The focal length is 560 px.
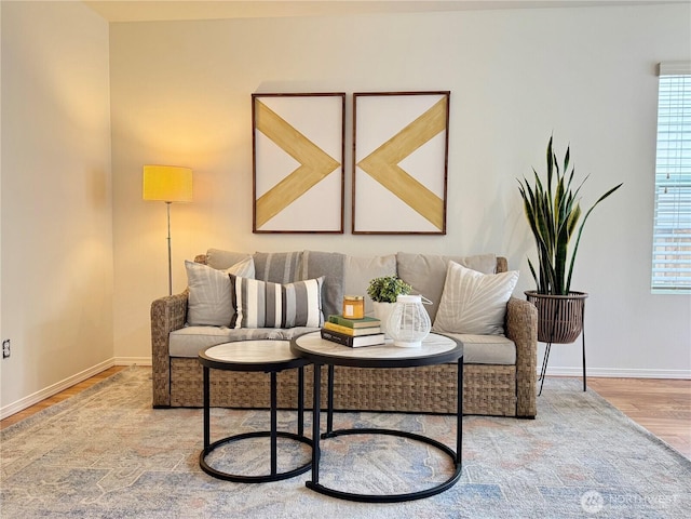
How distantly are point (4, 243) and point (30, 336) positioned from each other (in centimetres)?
57

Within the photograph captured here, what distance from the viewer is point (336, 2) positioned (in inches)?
146

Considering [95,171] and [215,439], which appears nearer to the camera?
[215,439]

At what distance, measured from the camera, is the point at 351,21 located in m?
3.92

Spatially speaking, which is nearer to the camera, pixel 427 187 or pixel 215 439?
pixel 215 439

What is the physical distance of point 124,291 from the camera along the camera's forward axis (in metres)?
4.15

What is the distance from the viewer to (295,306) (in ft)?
10.9

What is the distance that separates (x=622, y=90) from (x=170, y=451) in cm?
359

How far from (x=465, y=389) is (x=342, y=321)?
1.07m

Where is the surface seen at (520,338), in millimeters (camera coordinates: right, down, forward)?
(936, 423, 2973)

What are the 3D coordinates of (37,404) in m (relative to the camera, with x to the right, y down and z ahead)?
(-1.78, 0.84, 3.22)

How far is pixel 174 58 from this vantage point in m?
4.05

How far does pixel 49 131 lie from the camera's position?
3.38m

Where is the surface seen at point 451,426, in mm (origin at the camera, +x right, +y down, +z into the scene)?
(547, 858, 2867)

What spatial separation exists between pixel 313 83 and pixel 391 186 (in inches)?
36.2

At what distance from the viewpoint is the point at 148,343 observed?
4.17 metres

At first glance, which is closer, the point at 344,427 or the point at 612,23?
the point at 344,427

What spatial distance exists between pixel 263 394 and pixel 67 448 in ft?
3.27

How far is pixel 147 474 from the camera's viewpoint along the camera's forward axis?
226cm

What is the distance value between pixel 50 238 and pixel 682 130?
4.19 meters

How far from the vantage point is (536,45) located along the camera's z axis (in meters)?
3.84
